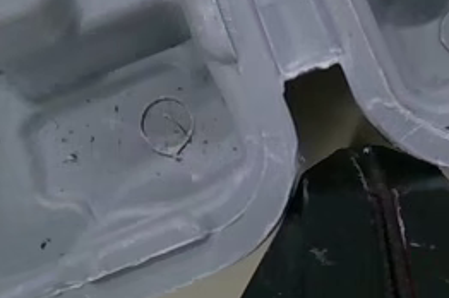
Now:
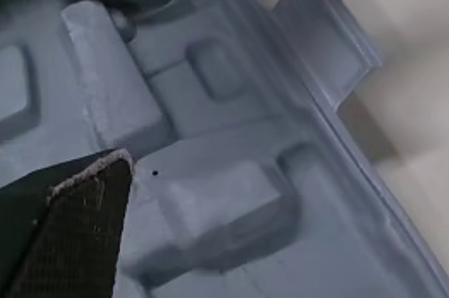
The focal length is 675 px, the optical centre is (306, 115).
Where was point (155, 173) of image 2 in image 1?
out of view
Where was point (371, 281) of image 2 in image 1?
out of view
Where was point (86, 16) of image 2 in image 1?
out of view
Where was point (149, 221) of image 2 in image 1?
out of view
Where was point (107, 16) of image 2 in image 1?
out of view
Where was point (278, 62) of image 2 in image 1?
out of view
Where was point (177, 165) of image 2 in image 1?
out of view
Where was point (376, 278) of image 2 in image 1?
out of view
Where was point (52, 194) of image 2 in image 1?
on the gripper
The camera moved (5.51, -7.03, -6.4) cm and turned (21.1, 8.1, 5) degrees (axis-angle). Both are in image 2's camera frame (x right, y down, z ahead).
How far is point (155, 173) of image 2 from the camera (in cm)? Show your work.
Match in image 1: out of view, so can't triangulate
Estimated depth ≈ 19.0 cm
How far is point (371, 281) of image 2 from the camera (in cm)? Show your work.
Match in image 1: out of view, so can't triangulate
Estimated depth ≈ 17.8 cm
